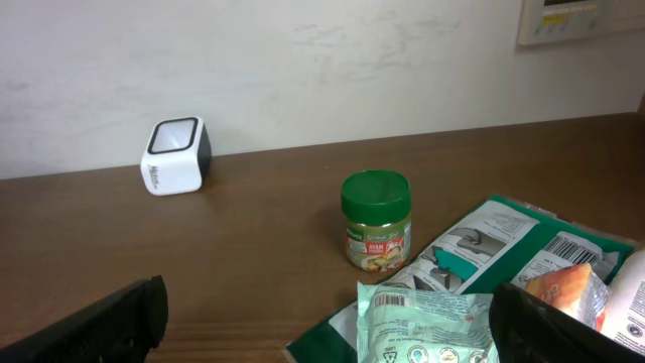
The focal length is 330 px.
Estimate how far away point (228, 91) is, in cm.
57.9
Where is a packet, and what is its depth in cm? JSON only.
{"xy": [421, 327], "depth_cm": 22.3}
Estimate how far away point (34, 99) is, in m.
0.589
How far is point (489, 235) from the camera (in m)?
0.332
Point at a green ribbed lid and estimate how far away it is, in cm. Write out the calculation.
Location: (375, 192)
Edge pixels: (342, 198), (410, 198)
Size in the image = 410 - 342 = 68 px
True size ≈ 6.1 cm
Depth = focal length · true size / size in the image = 330 · 6.1 / 68 = 29.6 cm
